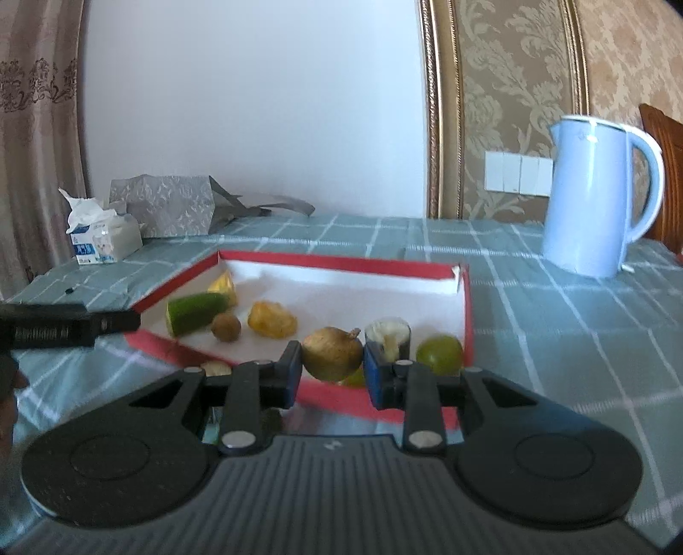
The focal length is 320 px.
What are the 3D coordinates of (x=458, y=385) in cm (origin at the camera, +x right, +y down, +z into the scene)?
(3.7, 3.3, 8.4)

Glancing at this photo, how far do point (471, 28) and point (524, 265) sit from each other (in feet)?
1.74

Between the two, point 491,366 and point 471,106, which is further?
point 471,106

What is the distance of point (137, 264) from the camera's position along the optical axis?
0.48 meters

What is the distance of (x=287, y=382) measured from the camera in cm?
9.3

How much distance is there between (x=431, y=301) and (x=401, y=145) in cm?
52.6

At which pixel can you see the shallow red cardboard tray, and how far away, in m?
(465,308), 0.264 m

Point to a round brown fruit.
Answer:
[332,353]

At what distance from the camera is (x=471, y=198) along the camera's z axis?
25.72 inches

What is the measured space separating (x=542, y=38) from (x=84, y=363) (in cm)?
98.4

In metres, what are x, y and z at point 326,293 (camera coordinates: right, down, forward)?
(-0.007, 0.024, 0.356)

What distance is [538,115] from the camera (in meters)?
0.54

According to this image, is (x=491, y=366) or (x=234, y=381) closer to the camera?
(x=234, y=381)

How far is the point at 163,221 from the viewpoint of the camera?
1.904ft

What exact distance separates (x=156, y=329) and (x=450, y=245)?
0.43 metres

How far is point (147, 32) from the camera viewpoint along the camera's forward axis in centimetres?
69.9

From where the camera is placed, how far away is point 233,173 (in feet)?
2.77

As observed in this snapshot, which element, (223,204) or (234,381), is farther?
(223,204)

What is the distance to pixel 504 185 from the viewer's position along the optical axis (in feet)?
2.04
